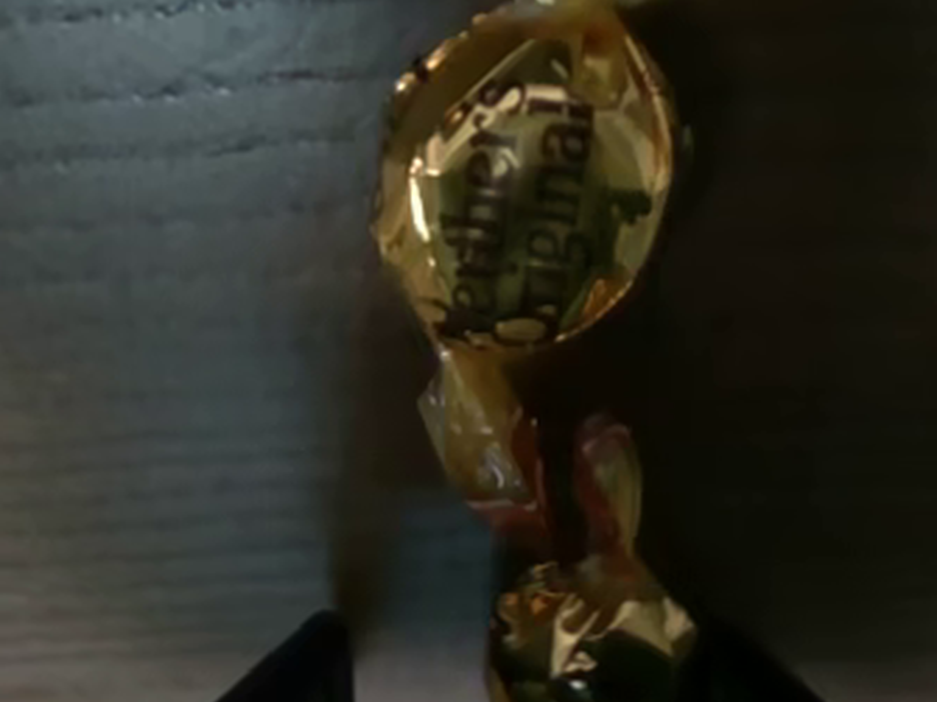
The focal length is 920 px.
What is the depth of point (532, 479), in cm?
7.8
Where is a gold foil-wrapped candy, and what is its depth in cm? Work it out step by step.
Position in the image: (530, 146)
Edges: (525, 18), (525, 348)
Apparent span = 348 - 18 = 330 px
True span: about 2.3 cm
Distance = focal length * true span / apparent span = 920 * 2.3 / 330 = 6.4 cm
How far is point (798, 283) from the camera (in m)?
0.082
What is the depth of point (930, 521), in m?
0.094
